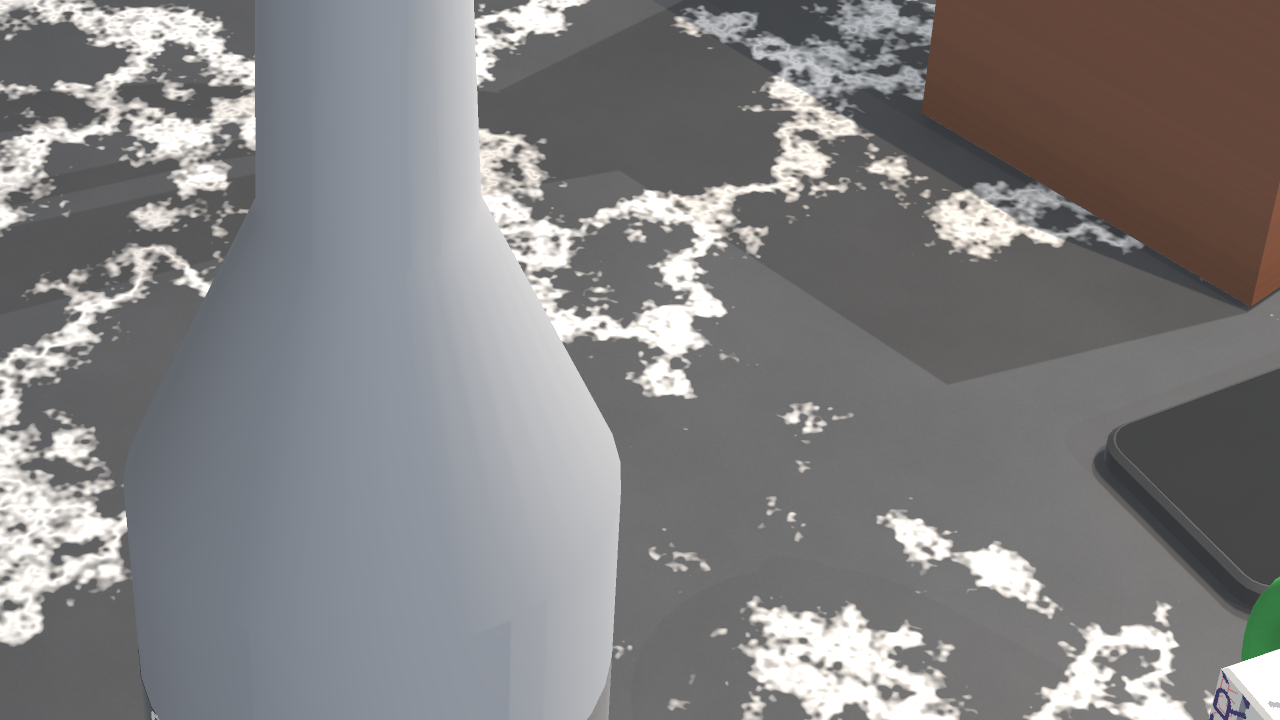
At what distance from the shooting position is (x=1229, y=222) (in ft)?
2.54

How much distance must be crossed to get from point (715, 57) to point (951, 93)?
0.252ft

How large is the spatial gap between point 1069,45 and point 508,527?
414 mm

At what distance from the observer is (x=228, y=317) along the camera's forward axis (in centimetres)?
41.0

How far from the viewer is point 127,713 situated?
0.65 metres

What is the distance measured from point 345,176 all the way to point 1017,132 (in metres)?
0.46

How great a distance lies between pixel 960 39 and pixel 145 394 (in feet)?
0.83

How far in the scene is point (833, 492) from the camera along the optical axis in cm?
72.0

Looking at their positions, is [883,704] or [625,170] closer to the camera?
[883,704]

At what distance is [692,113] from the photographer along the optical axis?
0.84 m

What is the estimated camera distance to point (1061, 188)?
0.82m

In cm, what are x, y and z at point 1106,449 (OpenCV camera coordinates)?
(11.8, 2.3, 72.9)

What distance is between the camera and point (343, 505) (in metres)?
0.41

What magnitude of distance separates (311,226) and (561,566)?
6.6 centimetres

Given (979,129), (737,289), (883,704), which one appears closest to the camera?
(883,704)

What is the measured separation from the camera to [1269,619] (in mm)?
608

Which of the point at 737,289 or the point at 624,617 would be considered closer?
the point at 624,617

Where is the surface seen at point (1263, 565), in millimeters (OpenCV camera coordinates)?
(150, 50, 695)

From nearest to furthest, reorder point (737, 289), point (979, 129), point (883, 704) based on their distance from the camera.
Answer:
point (883, 704) < point (737, 289) < point (979, 129)

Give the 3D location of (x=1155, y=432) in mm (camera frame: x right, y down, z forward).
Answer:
(131, 18, 731)

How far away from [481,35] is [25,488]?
23.3 centimetres

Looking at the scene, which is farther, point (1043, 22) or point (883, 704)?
point (1043, 22)

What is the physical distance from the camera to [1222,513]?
0.71m
